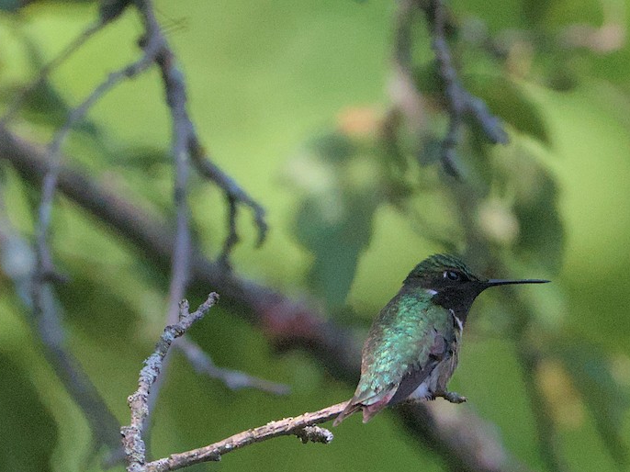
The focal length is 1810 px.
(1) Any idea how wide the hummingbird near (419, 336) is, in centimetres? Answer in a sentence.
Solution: The hummingbird near (419, 336) has a width of 3.2 centimeters.
